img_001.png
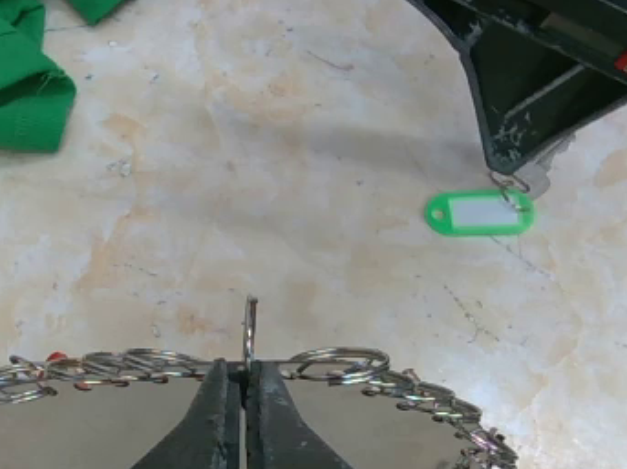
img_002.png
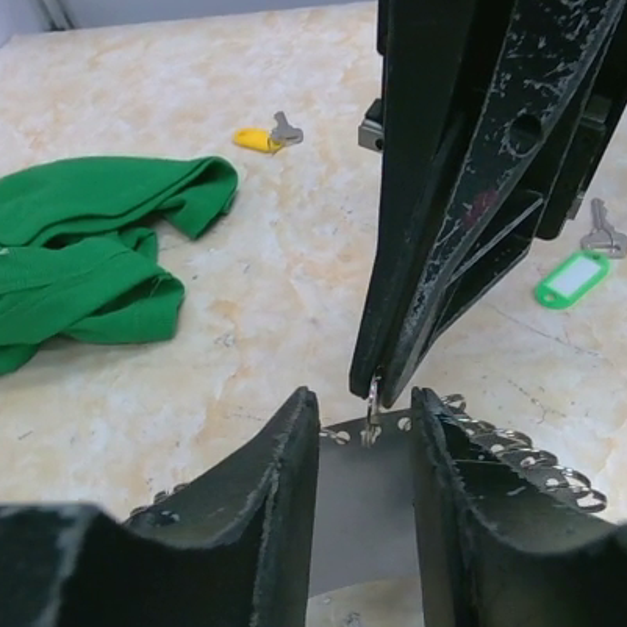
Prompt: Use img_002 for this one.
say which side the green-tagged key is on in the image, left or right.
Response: right

